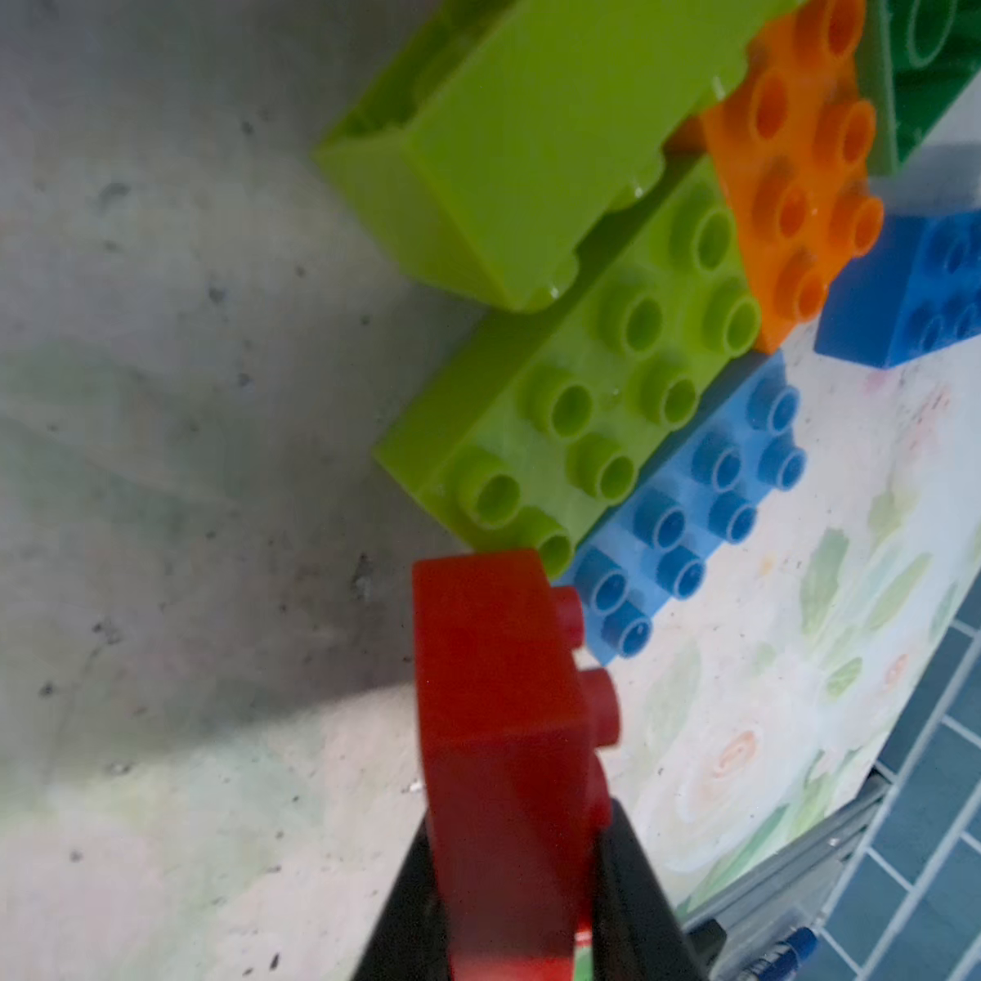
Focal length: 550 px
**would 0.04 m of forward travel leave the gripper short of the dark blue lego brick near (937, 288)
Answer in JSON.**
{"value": true}

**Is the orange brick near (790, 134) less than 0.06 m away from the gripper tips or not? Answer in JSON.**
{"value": false}

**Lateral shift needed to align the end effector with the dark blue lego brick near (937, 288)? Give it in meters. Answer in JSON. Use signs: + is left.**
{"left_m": -0.10}

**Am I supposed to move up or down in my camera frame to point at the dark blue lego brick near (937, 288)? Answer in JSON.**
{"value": "up"}

